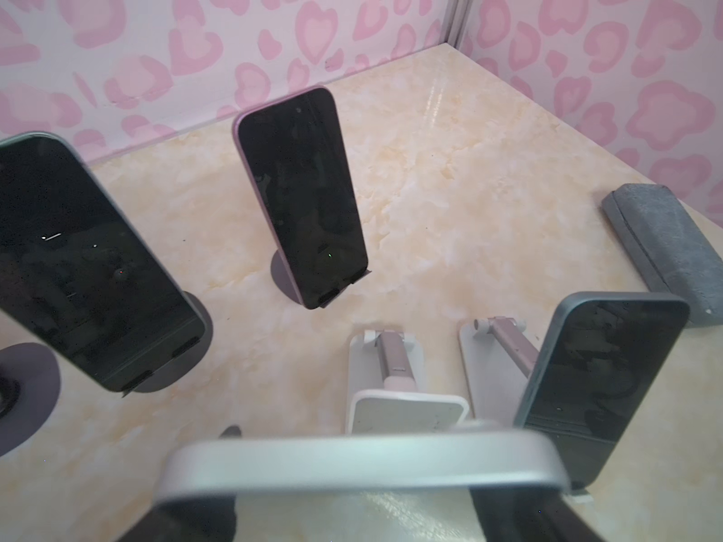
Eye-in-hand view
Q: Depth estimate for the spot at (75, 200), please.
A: 157 mm
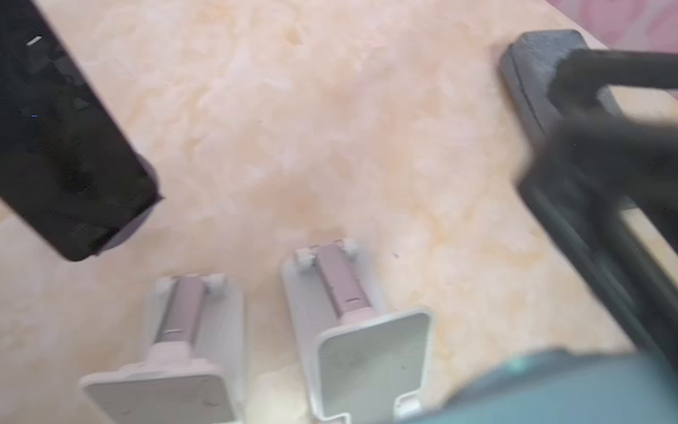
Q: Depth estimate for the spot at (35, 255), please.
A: 275 mm
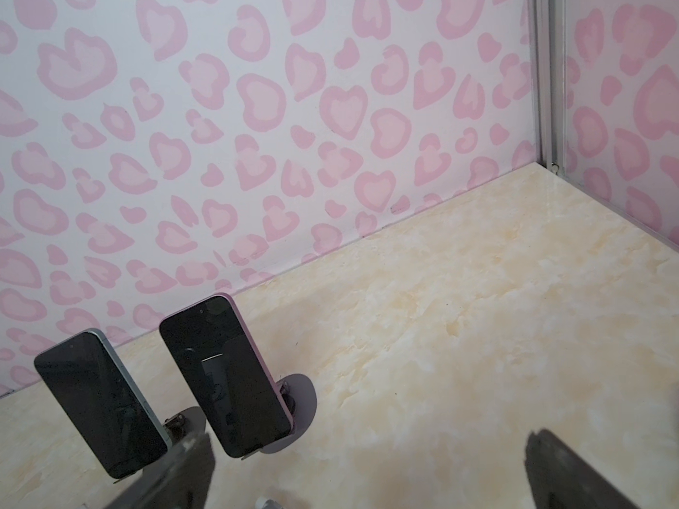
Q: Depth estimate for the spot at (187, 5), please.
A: 433 mm
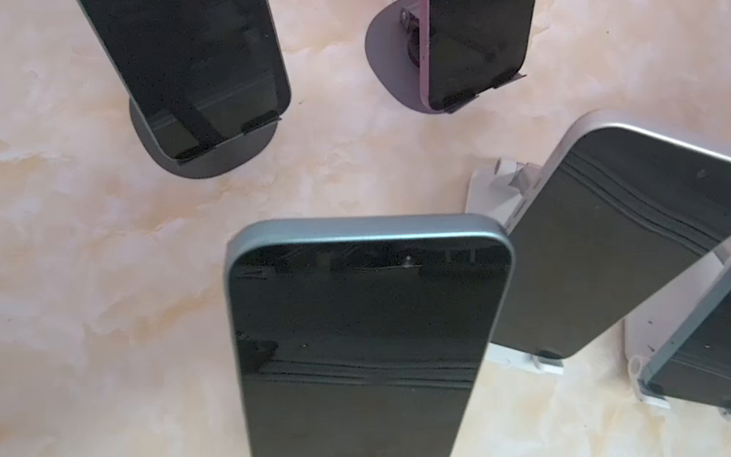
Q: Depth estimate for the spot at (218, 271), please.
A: 276 mm
